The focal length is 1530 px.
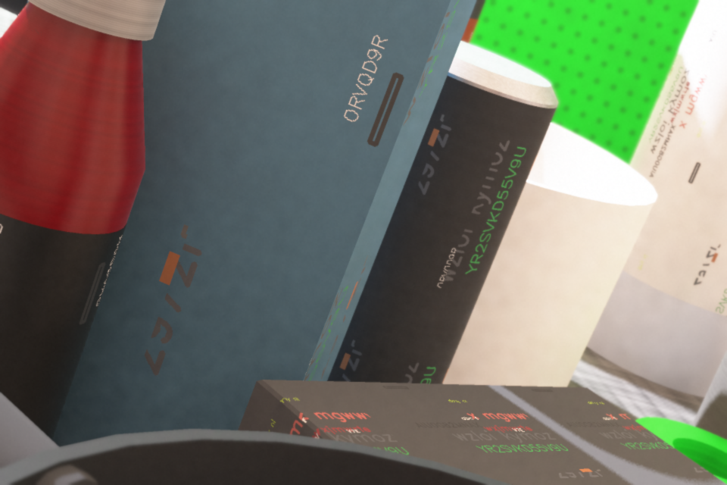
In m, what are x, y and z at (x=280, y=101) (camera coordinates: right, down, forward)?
(-0.019, -0.033, 0.359)

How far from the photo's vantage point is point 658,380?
69.3cm

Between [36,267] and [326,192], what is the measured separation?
0.071 meters

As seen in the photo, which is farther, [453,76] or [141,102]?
[453,76]

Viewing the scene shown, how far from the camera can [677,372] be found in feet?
2.271

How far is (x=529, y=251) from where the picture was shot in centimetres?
52.0

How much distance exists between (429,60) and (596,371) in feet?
1.144

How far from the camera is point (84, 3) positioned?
322 millimetres

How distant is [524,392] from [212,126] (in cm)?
11.2

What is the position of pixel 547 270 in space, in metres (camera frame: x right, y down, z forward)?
(0.063, 0.010, 0.527)

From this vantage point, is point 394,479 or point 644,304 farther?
point 644,304

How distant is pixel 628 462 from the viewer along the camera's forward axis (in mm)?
384

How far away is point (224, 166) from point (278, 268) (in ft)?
0.091

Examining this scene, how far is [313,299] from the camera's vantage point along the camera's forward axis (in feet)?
1.203

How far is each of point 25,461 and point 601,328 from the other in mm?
527

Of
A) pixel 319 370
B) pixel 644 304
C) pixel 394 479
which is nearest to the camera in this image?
pixel 394 479

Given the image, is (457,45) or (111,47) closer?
(111,47)

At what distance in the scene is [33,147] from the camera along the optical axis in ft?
1.061

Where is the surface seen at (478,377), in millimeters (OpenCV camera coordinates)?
(40, 47, 534)

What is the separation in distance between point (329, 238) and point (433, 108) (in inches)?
2.69

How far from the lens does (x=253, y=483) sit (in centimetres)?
23.5

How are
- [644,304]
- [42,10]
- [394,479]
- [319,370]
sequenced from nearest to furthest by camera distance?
[394,479] → [42,10] → [319,370] → [644,304]

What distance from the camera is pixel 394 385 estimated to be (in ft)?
1.229
